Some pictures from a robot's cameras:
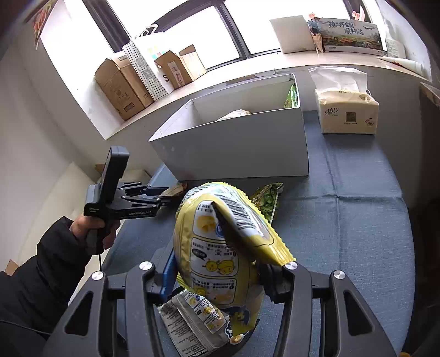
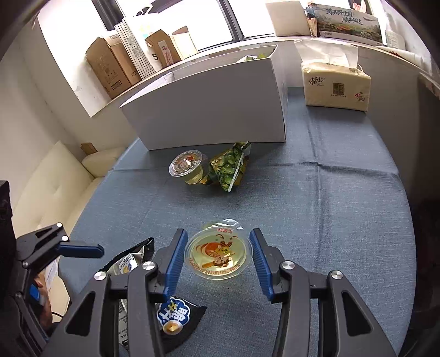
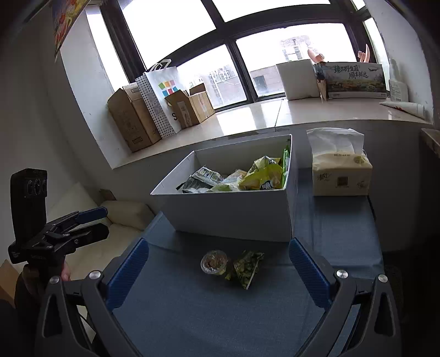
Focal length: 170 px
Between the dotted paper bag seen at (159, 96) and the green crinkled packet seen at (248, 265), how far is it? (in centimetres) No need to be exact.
88 cm
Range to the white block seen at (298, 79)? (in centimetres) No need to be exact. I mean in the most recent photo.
55 cm
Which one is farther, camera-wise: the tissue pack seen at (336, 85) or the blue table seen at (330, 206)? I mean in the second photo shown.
the tissue pack
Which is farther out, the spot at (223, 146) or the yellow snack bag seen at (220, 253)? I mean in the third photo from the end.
the spot at (223, 146)
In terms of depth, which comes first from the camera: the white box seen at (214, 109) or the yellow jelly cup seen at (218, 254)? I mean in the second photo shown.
the yellow jelly cup
